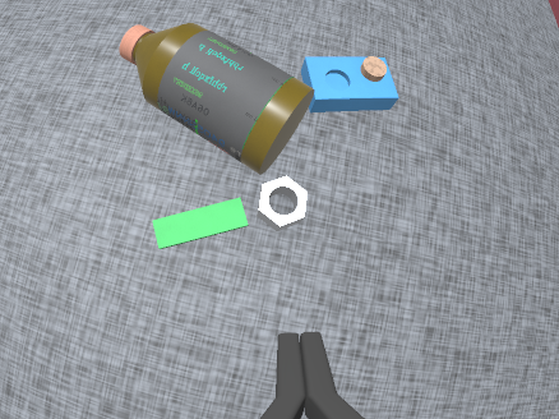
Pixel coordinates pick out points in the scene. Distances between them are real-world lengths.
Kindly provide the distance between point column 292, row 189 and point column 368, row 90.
~11 cm
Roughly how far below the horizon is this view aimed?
~73°
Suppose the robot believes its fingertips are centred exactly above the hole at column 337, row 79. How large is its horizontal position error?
~20 cm
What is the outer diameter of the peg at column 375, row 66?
~2 cm
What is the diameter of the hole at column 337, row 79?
~2 cm
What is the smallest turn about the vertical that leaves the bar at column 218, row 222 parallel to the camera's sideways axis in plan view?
~17°
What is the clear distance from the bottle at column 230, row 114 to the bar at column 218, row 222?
~2 cm
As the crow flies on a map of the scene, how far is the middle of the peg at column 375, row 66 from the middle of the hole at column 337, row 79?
~3 cm
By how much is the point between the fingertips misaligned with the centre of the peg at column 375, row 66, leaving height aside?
~22 cm
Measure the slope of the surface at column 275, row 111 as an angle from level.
~17°
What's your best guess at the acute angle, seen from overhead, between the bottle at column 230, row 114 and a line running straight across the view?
~33°
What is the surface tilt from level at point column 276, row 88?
~7°
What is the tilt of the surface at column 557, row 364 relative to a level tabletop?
~0°
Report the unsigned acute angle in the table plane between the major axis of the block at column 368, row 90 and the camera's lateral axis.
~8°
